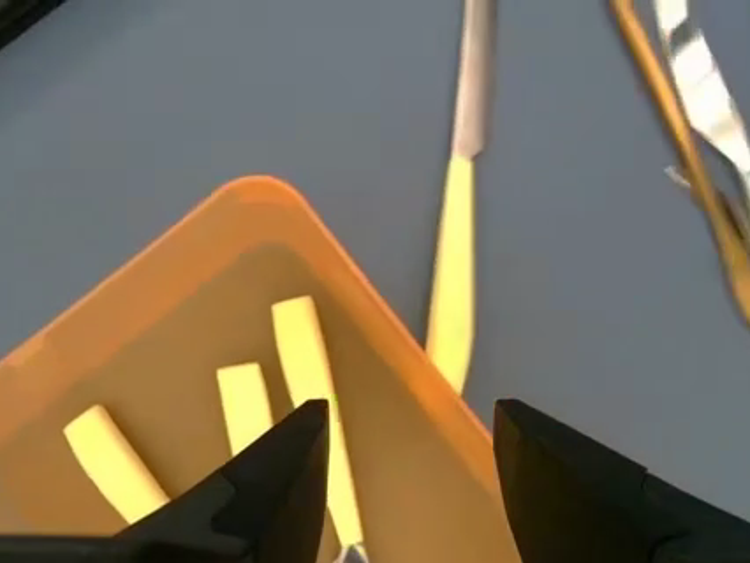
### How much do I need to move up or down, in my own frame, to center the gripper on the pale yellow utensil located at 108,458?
down 3.0 inches

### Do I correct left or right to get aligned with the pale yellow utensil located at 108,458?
left

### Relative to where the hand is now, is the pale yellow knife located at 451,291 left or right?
right

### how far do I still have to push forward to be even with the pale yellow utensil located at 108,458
~4.1 inches

